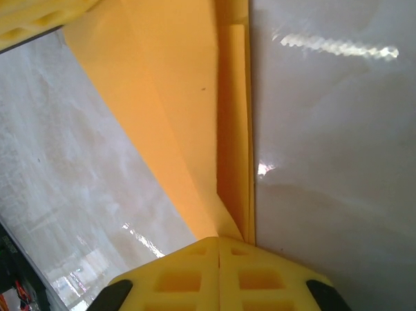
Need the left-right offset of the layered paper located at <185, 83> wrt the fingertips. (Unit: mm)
Left by 11 mm
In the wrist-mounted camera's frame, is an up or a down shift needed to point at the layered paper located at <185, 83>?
Up
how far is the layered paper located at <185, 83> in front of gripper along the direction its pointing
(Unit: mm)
Approximately 10 mm
